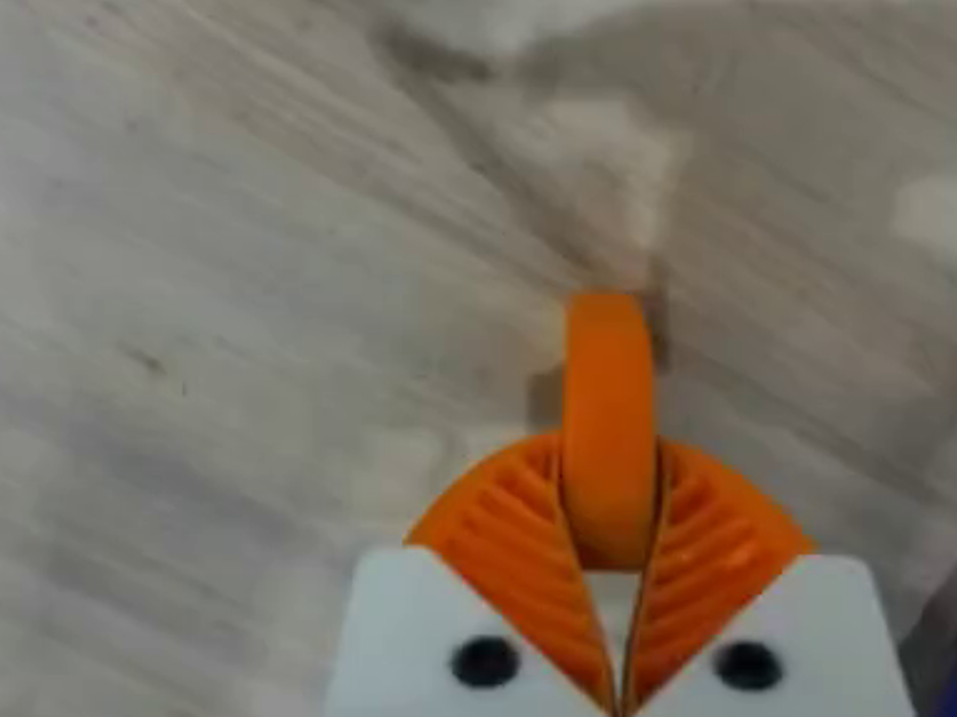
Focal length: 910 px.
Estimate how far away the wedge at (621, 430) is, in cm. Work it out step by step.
Physical span ≈ 1.9 cm
Endpoints: (560, 430), (655, 430)
Apparent span = 655 - 560 = 95 px
Distance from the camera = focal length × physical span / apparent span = 910 × 1.9 / 95 = 18.2 cm
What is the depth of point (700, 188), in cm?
24.4
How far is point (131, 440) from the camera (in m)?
0.272
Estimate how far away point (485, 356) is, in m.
0.260
